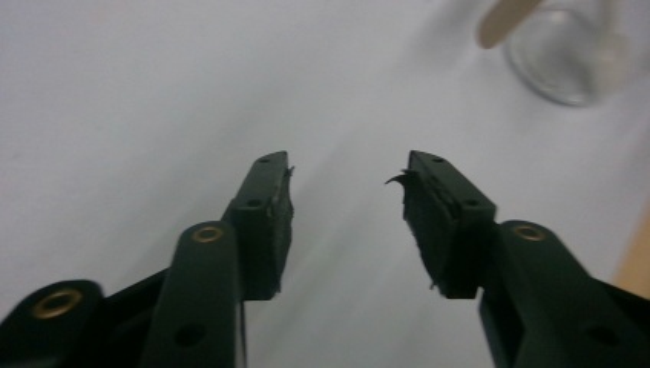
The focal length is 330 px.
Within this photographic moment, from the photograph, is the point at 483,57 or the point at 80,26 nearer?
the point at 80,26

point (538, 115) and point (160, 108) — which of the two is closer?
point (160, 108)

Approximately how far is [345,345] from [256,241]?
9.4cm

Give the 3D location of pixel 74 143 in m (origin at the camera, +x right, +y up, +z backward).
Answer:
(-0.118, 0.019, -0.156)

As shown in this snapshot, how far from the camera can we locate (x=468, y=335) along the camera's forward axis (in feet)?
0.506

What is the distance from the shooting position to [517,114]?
0.192 meters

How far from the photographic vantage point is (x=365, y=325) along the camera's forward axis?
150mm

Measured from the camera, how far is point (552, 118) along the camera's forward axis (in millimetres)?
194

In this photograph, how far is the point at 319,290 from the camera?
15.2cm

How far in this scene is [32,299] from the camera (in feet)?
0.202

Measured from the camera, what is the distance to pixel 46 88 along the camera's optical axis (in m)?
0.161

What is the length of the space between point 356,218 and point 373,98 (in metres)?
0.066

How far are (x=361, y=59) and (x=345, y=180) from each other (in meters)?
0.070

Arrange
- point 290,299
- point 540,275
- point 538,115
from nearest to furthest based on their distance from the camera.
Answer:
point 540,275 → point 290,299 → point 538,115

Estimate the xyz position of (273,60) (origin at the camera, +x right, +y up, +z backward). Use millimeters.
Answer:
(-27, 66, -177)

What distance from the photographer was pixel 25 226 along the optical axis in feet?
0.489

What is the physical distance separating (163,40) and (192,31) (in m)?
0.016

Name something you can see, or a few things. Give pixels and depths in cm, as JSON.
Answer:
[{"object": "jar", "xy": [572, 52], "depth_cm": 20.6}]
